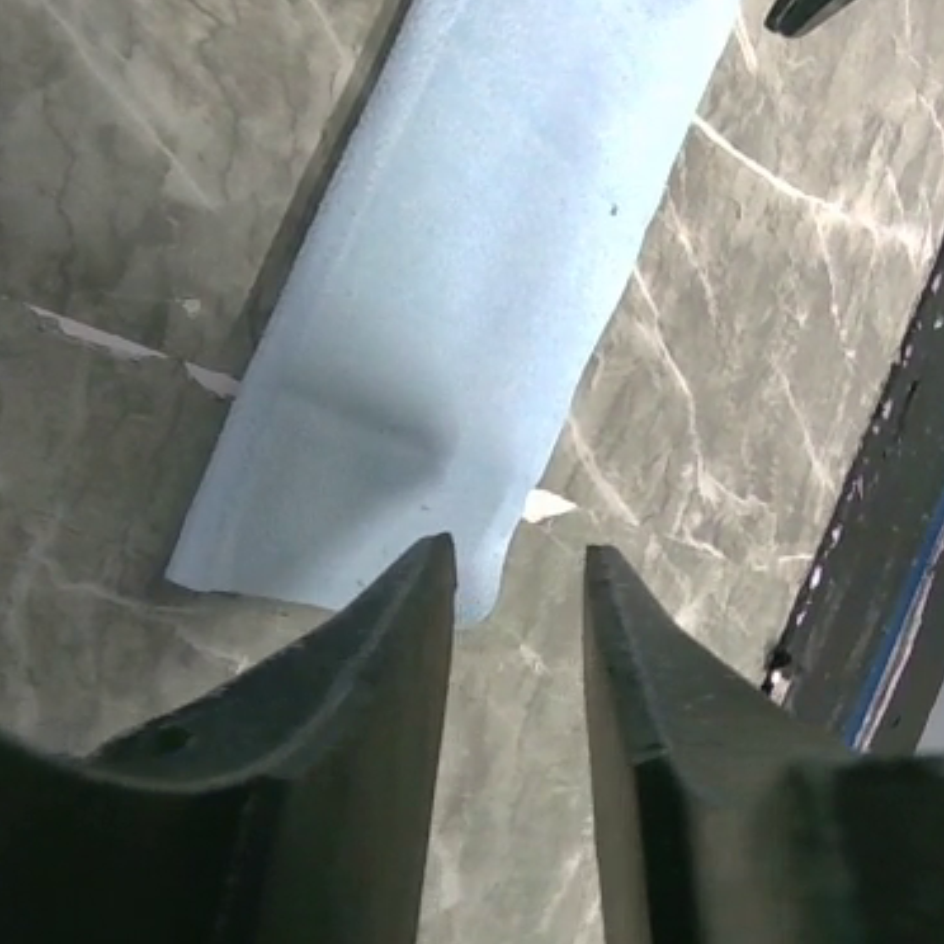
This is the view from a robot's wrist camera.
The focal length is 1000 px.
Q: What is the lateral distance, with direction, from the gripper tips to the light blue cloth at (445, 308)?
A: 1.3 centimetres to the left
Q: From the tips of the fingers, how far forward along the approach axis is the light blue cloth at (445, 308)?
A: 4.1 centimetres
